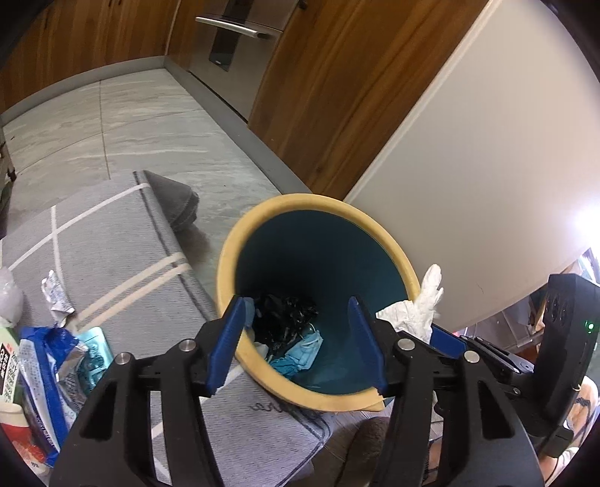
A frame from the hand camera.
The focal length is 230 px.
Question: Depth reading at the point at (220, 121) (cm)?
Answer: ~74.7 centimetres.

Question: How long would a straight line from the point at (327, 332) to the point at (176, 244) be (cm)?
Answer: ~34.0 centimetres.

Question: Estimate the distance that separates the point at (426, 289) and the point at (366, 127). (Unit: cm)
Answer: ~36.0 centimetres.

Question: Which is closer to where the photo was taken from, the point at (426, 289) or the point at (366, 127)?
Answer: The point at (426, 289).

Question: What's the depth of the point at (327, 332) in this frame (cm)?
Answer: ~44.4 centimetres.

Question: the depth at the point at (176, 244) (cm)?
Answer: ~22.7 centimetres.

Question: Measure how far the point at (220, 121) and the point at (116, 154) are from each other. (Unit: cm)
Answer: ~40.5 centimetres.

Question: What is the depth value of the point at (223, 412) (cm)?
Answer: ~15.5 centimetres.

